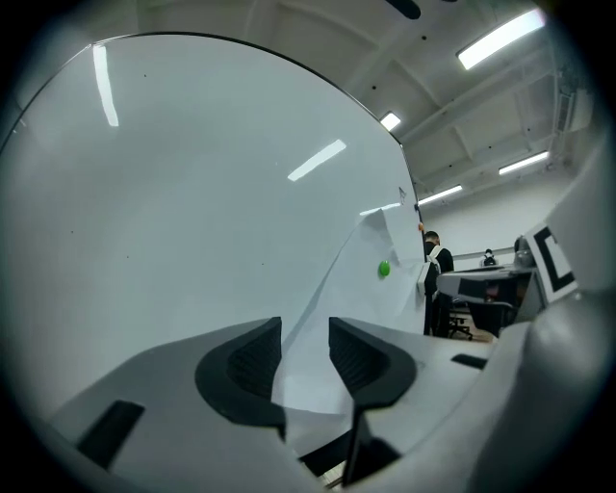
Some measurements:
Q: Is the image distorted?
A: Yes, it has strong fisheye distortion with dark corners.
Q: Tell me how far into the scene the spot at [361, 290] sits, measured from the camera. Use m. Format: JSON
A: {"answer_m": 0.21}
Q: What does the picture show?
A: A gripper with black jaws faces a large glossy white board with a white sheet and a green object on it, while a person in dark clothes stands in the room behind to the right.
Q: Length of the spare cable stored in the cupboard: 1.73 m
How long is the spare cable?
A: The spare cable is 1.73 m long.
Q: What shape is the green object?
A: The green object looks round.
